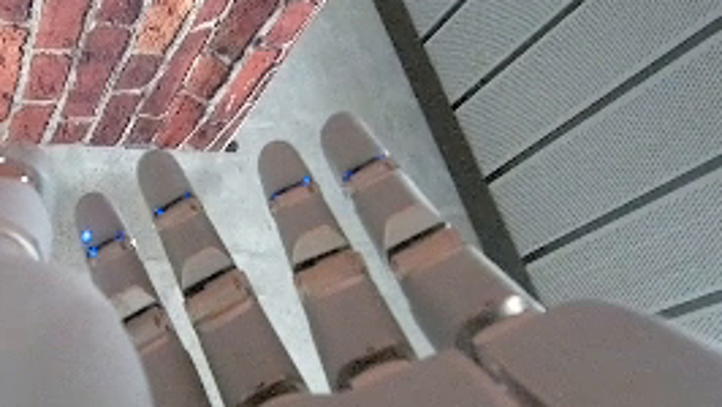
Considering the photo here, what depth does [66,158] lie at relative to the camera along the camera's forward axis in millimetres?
976

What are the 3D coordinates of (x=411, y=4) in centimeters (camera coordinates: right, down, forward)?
(11.0, -49.0, 177.0)

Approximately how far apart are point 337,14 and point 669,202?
0.850 meters

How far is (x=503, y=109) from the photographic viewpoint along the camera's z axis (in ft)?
5.373

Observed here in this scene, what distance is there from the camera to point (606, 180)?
1508 millimetres

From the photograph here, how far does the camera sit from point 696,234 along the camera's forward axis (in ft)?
4.643

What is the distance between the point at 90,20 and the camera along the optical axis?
72.1 centimetres

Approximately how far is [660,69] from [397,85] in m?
0.571

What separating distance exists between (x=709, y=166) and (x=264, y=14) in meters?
0.941

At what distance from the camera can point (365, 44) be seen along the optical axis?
171.6 centimetres

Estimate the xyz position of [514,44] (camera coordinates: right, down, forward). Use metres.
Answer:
(0.329, -0.337, 1.604)

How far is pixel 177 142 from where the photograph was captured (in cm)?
109.1

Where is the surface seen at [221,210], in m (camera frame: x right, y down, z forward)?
(-0.276, 0.011, 1.167)

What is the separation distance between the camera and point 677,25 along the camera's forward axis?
140.0 cm

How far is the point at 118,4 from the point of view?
2.367 feet
